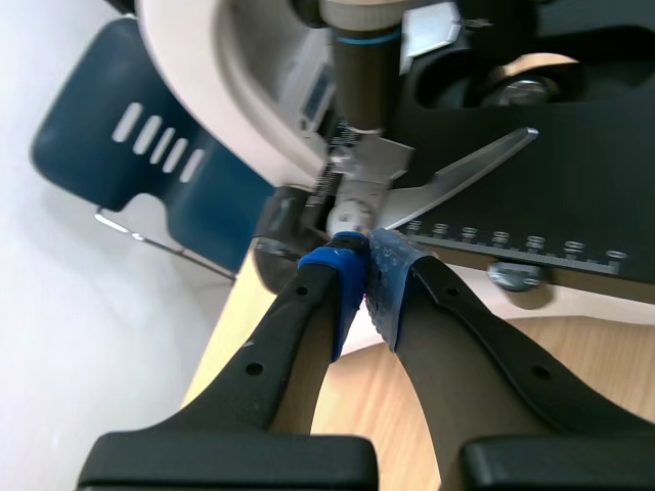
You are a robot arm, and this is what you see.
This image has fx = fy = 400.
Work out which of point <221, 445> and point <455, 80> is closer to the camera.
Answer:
It's point <221, 445>.
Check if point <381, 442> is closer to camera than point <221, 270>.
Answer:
yes
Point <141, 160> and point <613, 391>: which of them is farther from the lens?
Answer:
Point <141, 160> is the more distant one.
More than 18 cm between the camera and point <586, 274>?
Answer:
no
